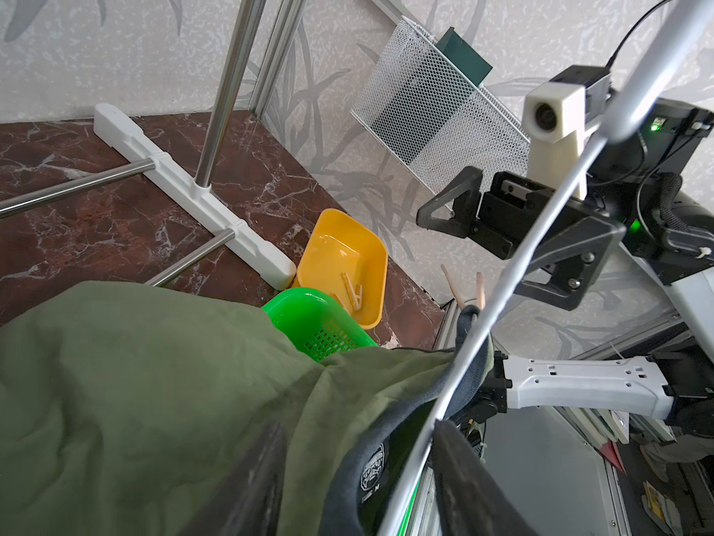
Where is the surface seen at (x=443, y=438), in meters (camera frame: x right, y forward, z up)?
(0.024, 0.082, -0.044)

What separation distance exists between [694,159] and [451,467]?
0.732 metres

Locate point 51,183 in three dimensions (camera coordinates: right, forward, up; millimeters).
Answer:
(-411, 408, 107)

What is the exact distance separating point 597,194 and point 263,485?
34.2 cm

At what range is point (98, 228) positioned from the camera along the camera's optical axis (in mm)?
410

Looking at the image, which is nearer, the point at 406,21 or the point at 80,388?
the point at 80,388

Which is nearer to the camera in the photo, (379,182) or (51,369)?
(51,369)

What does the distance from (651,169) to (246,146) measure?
690 millimetres

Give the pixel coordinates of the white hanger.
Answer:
(537, 228)

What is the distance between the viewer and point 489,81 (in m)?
0.585

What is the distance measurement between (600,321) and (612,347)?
6.4 centimetres

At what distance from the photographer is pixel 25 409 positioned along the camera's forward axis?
21.6 cm

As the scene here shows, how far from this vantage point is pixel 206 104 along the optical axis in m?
0.701

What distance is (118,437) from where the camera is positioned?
0.708ft

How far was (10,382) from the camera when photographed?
229 millimetres

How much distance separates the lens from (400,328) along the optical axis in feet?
2.065

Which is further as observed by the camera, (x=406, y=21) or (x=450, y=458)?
(x=406, y=21)

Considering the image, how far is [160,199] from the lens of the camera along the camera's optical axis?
487 millimetres
